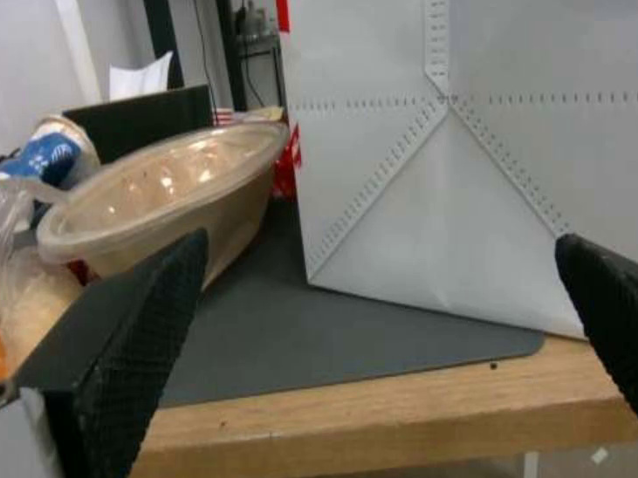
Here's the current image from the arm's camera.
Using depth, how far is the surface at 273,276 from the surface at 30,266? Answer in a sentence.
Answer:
Measured point to point, the surface at 273,276 and the surface at 30,266 are 14 centimeters apart.
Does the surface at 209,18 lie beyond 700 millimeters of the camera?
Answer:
yes
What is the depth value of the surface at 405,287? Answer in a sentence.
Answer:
Looking through the camera, the surface at 405,287 is about 24 centimeters away.
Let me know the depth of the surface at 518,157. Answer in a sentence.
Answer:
The distance from the camera to the surface at 518,157 is 19 centimeters.
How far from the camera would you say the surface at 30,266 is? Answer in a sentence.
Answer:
The surface at 30,266 is at a depth of 24 centimeters.
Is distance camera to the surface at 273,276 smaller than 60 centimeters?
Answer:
yes
